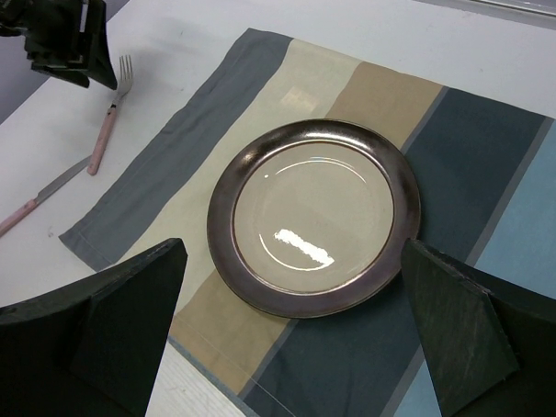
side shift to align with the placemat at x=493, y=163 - right 0.208 metres
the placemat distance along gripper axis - 0.188 metres
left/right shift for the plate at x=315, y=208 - right 0.025 metres
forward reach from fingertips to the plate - 0.164 metres
